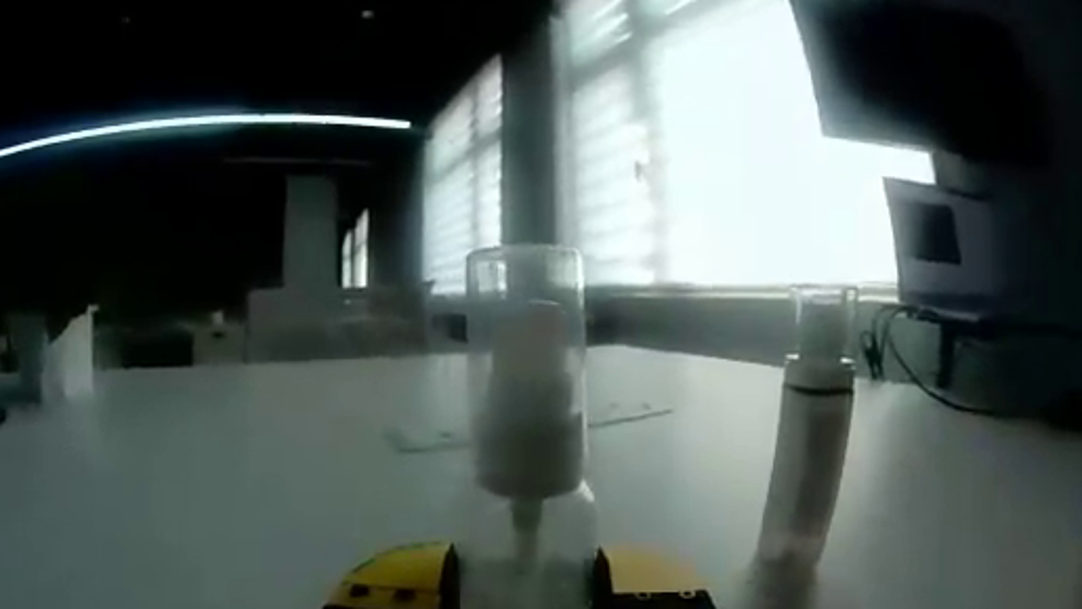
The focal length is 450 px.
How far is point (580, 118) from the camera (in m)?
2.04
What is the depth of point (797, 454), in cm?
15.1
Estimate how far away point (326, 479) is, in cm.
27.5
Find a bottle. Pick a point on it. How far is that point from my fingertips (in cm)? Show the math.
Where the fingertips would meet: pixel (498, 530), depth ≈ 12.4 cm
Bottle: pixel (528, 519), depth ≈ 8.6 cm
Ahead = object depth − fingertip depth = 8.6 − 12.4 = -3.8 cm
Right of the fingertips ≈ 0.7 cm
Down from the fingertips ≈ -1.8 cm
Total distance = √(ahead² + right² + down²) = √((-3.8)² + 0.7² + (-1.8)²) = 4.3 cm
